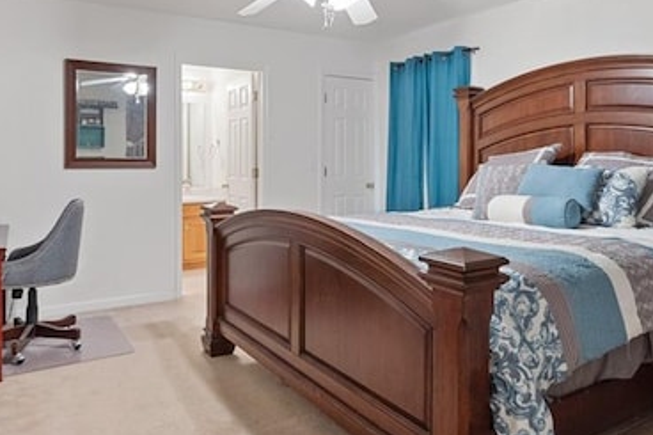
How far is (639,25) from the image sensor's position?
11.4 ft

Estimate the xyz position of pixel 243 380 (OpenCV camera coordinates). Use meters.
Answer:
(-0.44, 0.86, 3.05)

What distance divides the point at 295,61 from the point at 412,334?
12.7 feet

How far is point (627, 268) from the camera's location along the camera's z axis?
2168 mm

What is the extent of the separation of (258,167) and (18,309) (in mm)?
2265

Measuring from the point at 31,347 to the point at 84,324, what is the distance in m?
0.52

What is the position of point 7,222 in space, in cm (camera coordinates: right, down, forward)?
(-235, 3, 411)

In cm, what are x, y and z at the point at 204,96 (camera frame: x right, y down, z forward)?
(-150, -150, 675)

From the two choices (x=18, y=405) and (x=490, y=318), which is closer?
(x=490, y=318)

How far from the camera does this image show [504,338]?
1.74 m

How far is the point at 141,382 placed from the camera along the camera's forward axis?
3.05 metres

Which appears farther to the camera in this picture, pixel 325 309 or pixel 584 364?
pixel 325 309

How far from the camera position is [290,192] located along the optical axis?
5.37 m

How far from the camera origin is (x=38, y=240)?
424cm

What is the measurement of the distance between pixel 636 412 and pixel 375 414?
43.4 inches

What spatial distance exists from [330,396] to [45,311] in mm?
2920

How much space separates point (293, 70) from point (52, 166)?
2.29m

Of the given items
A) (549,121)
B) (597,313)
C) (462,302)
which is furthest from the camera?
(549,121)

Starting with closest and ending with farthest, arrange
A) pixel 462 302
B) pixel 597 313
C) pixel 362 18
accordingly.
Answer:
pixel 462 302 < pixel 597 313 < pixel 362 18

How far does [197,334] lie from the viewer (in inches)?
152

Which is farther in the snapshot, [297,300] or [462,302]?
[297,300]

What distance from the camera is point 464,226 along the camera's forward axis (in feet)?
10.1

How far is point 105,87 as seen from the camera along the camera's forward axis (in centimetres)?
437
